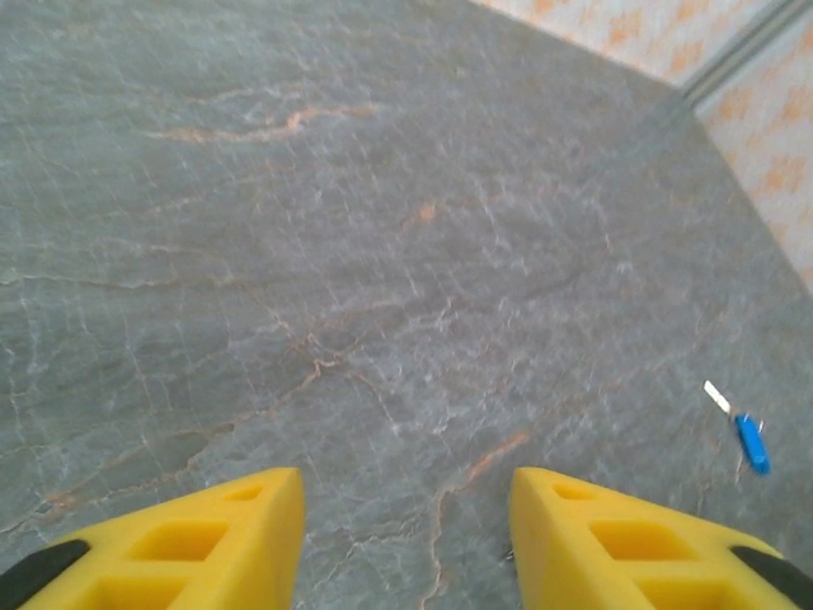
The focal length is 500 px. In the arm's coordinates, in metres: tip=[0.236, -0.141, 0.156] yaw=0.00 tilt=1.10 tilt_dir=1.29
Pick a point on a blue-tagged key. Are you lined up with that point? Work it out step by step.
Blue-tagged key: at (750, 431)
Spot straight below the gripper: (239, 566)
Offset right in the image ≈ 0.391 m
Offset up in the image ≈ 0.116 m
Image right, in the arm's axes = (cos(yaw), sin(yaw)) = (cos(0.00), sin(0.00)) = (1.000, 0.000)
Image up, in the arm's axes = (-sin(yaw), cos(yaw)) = (0.000, 1.000)
Move = offset right · image right + offset up · image up = 0.391 · (1.000, 0.000) + 0.116 · (0.000, 1.000) = (0.391, 0.116) m
New position = tip + move = (0.236, -0.141) + (0.391, 0.116) = (0.627, -0.025) m
Distance to move = √(0.391² + 0.116²) = 0.408 m
Lined up (within 0.02 m)? 0.408 ≥ 0.02, so no
